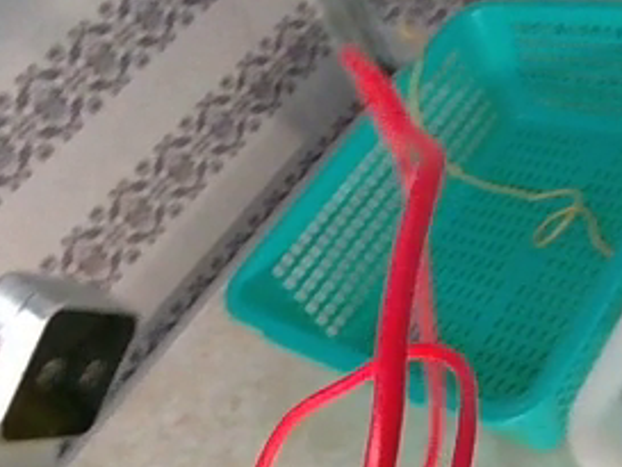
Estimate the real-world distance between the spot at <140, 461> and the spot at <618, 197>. 41.8 cm
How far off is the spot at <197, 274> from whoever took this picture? 89.3 cm
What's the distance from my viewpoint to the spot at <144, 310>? 86.0 cm
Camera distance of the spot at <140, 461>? 71.0 cm
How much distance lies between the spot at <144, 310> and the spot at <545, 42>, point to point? 44.0 cm
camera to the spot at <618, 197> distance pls 65.7 cm
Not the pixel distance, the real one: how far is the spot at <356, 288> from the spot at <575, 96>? 24.1 cm
